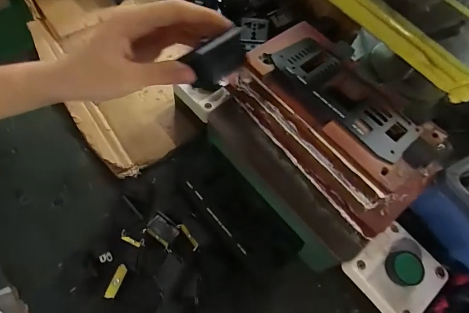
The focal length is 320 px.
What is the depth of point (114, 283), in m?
0.294
